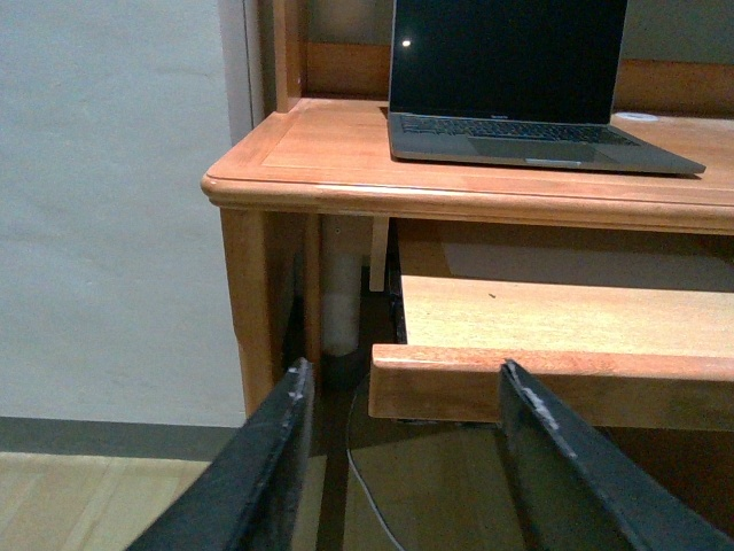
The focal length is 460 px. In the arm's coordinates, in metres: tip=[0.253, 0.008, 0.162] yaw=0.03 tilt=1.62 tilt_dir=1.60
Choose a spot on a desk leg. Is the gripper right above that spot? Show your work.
Desk leg: pixel (254, 311)
Where the gripper would land: (391, 522)
Gap right in the image ≈ -0.108 m
Gap up in the image ≈ 0.290 m
Image right, in the arm's axes = (cos(yaw), sin(yaw)) = (cos(0.03), sin(0.03)) = (1.000, 0.030)
Image up, in the arm's axes = (-sin(yaw), cos(yaw)) = (-0.030, 1.000)
Move = gap right · image right + gap up · image up = -0.108 · (1.000, 0.030) + 0.290 · (-0.030, 1.000) = (-0.117, 0.287) m
New position = tip + move = (0.253, 0.008) + (-0.117, 0.287) = (0.136, 0.295) m
Length of the move = √((-0.117)² + 0.287²) = 0.310 m
Lined up (within 0.02 m)? 0.310 ≥ 0.02, so no
